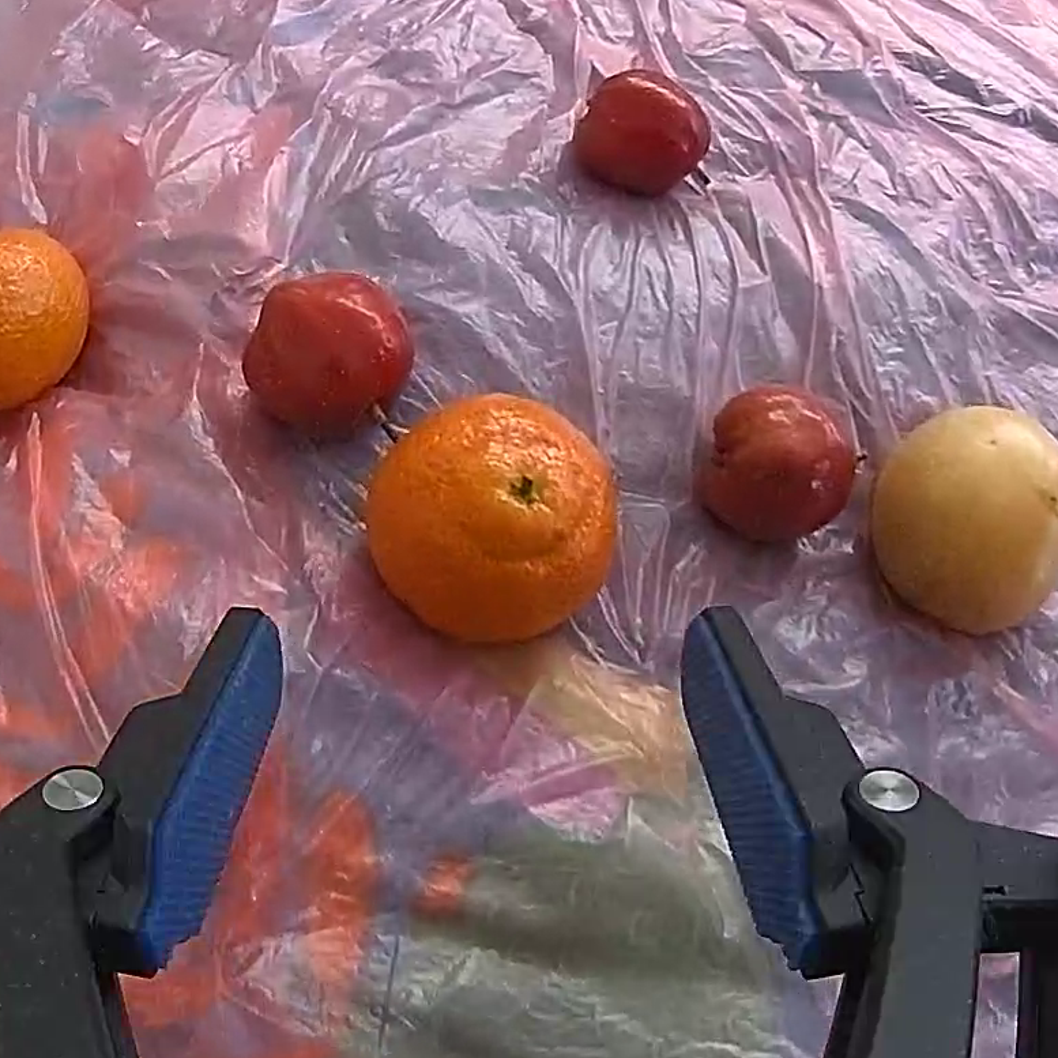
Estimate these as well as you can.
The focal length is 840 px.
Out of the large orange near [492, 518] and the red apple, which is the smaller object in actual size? red apple
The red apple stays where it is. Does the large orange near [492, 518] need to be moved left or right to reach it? right
